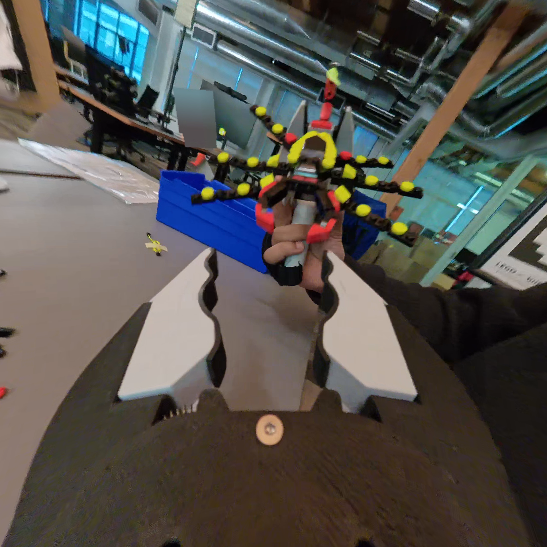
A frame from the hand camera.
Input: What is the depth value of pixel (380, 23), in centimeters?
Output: ~321.7 cm.
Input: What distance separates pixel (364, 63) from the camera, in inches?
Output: ~140.4 in.
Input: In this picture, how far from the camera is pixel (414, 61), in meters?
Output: ~3.159 m.
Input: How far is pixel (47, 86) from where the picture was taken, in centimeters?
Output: ~33.5 cm.
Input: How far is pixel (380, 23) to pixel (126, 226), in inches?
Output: ~187.4 in.
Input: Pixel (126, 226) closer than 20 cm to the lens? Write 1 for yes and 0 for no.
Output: 0
